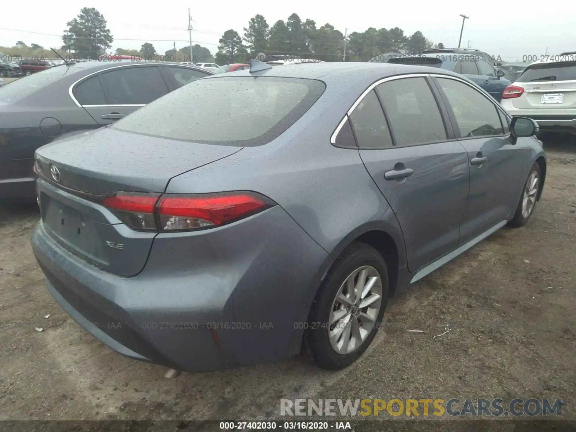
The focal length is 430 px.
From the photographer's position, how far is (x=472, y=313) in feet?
9.44

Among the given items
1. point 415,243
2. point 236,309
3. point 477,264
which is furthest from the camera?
point 477,264

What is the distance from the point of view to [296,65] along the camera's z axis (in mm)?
2775

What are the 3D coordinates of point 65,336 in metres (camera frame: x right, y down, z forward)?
(-1.35, 0.73, 2.59)

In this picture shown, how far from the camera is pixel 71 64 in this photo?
477cm

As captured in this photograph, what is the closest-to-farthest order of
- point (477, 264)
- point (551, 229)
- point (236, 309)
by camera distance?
point (236, 309) < point (477, 264) < point (551, 229)

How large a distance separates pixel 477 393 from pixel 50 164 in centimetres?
240

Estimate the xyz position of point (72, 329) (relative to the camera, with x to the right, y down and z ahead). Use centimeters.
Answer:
(-135, 71, 266)

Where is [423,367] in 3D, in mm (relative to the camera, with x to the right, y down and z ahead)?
(747, 835, 2346)

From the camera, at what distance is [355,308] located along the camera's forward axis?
7.40 feet

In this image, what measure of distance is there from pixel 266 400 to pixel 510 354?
1440 mm

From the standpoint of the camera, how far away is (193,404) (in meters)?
2.09

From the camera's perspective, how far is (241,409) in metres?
2.06

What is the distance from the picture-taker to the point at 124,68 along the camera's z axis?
4684 millimetres

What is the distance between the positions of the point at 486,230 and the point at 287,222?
2.40 metres

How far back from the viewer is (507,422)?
201 cm

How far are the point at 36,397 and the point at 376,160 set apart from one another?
2.10 metres

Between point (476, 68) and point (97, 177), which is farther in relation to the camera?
point (476, 68)

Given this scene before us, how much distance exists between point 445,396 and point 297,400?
0.75 metres

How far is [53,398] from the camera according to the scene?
6.92 feet

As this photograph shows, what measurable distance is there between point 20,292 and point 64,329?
68 centimetres

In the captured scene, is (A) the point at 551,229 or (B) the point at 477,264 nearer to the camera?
(B) the point at 477,264

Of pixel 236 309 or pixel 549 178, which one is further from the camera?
pixel 549 178
